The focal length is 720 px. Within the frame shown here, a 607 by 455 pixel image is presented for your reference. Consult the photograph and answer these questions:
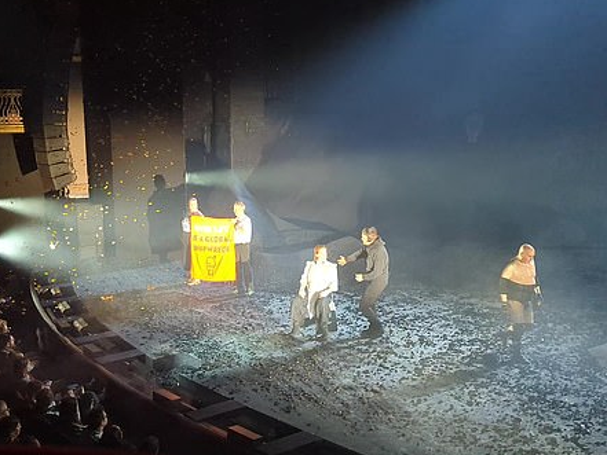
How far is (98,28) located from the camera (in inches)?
639

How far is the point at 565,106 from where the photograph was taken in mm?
19580

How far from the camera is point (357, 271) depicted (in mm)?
16642

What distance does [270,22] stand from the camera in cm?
1861

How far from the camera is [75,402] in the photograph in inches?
266

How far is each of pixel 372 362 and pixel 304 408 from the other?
187cm

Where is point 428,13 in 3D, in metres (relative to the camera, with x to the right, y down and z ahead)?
(3.48, -5.99, 20.34)

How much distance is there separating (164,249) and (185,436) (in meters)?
10.5

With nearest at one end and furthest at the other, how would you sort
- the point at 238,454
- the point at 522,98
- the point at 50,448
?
1. the point at 50,448
2. the point at 238,454
3. the point at 522,98

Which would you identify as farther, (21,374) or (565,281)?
(565,281)

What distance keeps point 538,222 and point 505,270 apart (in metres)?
9.42

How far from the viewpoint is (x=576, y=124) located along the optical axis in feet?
63.9

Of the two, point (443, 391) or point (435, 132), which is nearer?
point (443, 391)

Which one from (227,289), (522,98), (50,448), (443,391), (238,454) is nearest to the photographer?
(50,448)

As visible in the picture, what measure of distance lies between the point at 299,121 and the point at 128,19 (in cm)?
533

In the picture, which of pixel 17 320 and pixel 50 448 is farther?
pixel 17 320

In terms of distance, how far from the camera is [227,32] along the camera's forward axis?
17.9m

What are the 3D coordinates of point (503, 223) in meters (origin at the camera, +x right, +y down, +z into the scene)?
(5.38, -0.11, 19.86)

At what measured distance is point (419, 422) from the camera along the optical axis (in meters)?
8.94

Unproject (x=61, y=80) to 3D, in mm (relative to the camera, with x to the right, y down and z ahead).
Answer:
(-5710, -3477, 16594)

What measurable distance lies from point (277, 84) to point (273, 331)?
8.36m

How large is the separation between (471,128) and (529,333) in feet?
30.2

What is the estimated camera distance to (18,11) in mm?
16904
